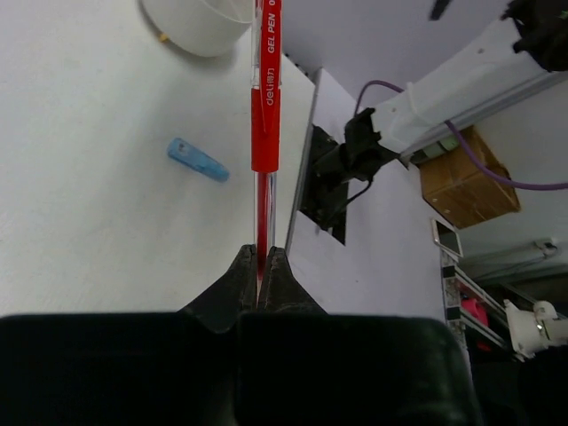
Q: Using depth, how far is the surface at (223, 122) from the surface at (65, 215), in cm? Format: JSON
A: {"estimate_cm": 25.6}
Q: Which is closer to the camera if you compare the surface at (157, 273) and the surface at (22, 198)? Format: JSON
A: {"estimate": "surface at (22, 198)"}
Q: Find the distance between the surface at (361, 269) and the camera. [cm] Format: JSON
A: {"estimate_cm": 62.1}
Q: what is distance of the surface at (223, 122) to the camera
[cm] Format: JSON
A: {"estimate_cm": 50.4}
